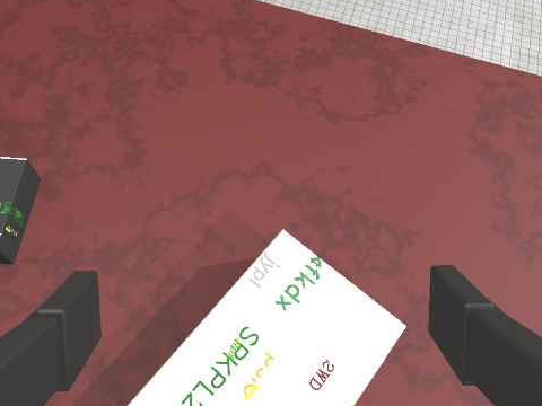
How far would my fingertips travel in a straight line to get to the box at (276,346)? About 0.236 m
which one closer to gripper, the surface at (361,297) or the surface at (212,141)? The surface at (361,297)
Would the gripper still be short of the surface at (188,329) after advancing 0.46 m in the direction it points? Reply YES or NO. NO
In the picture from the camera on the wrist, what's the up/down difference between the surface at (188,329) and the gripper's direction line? Down by 0.140 m
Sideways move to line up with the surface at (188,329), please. Left by 0.059 m
